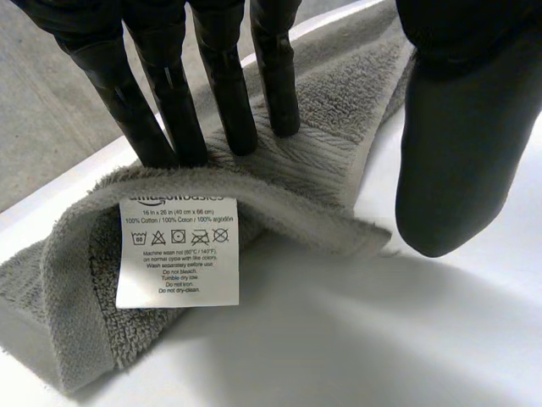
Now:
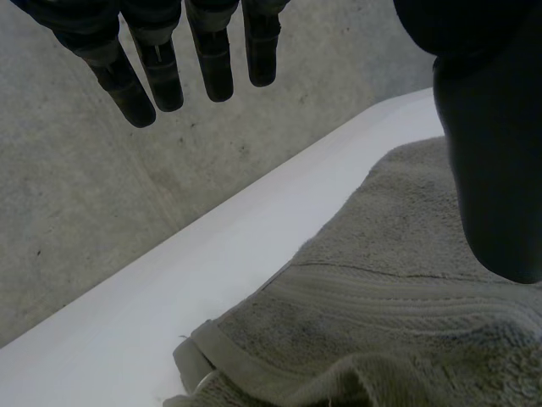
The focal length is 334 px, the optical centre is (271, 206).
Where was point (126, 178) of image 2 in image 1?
[23, 93]
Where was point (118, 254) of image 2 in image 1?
[25, 178]
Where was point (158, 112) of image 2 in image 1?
hidden
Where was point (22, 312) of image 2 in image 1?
out of view
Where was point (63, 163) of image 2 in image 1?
out of view
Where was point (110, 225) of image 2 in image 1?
[11, 145]
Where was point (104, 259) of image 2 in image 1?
[9, 183]
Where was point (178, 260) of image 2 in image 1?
[88, 176]
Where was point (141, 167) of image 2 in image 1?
[40, 80]
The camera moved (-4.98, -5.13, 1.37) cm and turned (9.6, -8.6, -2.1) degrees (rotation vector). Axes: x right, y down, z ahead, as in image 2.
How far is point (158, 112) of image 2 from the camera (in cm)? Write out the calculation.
Match in image 1: hidden, so can't triangulate
Depth ≈ 63.5 cm
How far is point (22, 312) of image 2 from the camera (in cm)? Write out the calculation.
Match in image 1: out of view, so can't triangulate
Depth ≈ 53.8 cm
